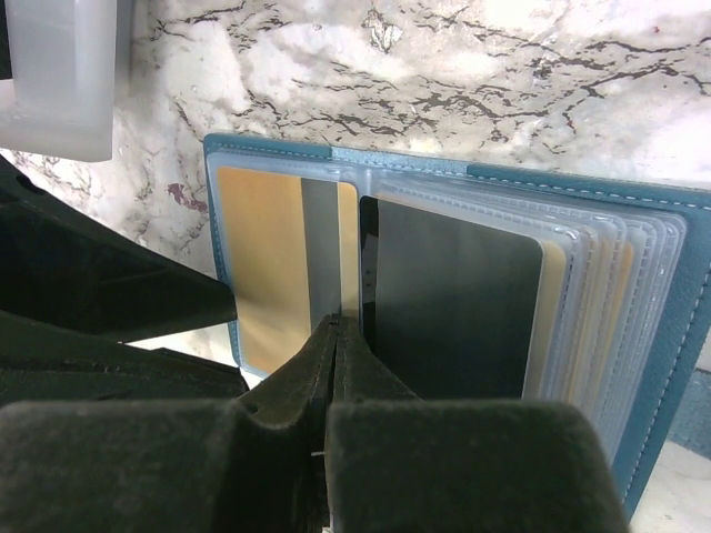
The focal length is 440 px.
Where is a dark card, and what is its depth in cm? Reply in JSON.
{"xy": [450, 285], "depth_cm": 12.0}
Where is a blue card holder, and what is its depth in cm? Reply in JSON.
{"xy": [682, 330], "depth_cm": 9.8}
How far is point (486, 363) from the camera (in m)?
0.12
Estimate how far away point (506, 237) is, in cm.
10.7
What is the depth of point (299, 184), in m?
0.14
